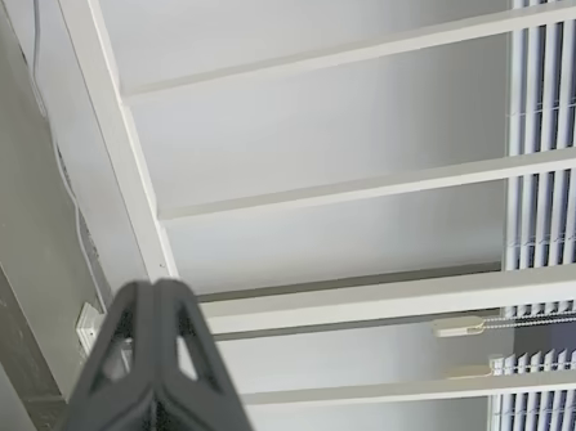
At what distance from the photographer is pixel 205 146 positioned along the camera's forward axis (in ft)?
3.559

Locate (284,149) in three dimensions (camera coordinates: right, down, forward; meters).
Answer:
(-0.011, -0.110, 1.098)

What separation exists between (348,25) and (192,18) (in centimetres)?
23.5

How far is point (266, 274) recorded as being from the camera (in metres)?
1.183

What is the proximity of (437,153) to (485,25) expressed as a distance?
0.339 metres

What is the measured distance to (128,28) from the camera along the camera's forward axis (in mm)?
995

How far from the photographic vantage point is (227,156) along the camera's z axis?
43.27 inches

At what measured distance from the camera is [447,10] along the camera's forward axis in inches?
39.73

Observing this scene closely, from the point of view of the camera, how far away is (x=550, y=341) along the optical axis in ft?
3.640

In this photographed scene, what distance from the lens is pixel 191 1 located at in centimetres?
98.3

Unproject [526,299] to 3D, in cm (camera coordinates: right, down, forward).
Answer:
(33.6, 12.4, 100.8)

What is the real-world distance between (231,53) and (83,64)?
0.299 metres

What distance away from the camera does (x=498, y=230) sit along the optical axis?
1135 millimetres

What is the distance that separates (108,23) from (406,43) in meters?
0.466

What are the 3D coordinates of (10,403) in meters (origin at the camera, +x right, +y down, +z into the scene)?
(-0.409, 0.282, 0.862)

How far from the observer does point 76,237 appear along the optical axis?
1.043 metres
